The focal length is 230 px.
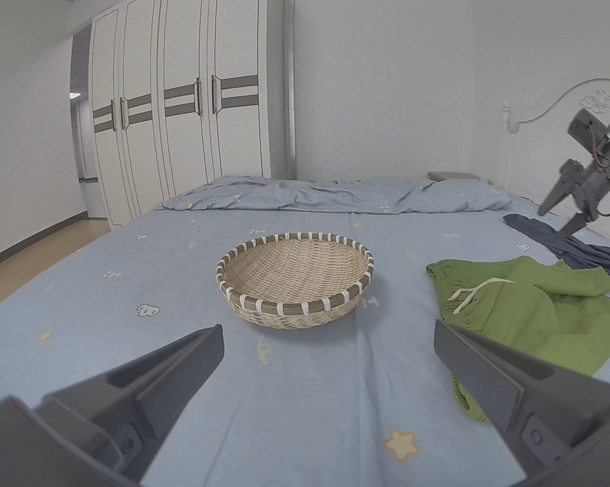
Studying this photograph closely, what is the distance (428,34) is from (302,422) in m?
2.318

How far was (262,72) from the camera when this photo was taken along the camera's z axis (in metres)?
1.127

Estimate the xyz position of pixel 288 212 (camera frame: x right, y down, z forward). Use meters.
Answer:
(-0.065, -0.121, 0.890)

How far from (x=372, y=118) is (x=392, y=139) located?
0.234 metres

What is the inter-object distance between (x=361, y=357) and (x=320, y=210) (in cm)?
65.0

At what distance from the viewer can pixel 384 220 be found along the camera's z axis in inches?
30.61

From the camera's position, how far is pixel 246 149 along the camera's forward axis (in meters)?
1.344

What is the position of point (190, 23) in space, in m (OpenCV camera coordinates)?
(-0.783, -1.351, 0.999)

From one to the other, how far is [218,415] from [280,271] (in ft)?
1.039

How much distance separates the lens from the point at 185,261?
0.575 m

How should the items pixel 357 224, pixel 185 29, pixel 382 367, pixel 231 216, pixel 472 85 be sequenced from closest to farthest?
pixel 382 367 → pixel 357 224 → pixel 231 216 → pixel 185 29 → pixel 472 85

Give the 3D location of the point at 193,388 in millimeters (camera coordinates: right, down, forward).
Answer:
(-41, 53, 74)

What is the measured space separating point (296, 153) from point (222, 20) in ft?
3.636

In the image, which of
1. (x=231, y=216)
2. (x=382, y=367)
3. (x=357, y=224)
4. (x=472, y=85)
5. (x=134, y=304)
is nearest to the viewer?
(x=382, y=367)

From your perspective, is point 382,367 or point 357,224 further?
point 357,224

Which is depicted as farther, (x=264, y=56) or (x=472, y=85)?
(x=472, y=85)

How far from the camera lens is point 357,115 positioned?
161.4 centimetres

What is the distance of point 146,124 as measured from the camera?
131.8 centimetres

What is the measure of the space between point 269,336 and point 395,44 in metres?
2.083

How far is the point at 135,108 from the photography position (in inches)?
50.04

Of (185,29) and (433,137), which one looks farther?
(433,137)

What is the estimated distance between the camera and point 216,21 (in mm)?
992

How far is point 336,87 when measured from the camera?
1539 millimetres
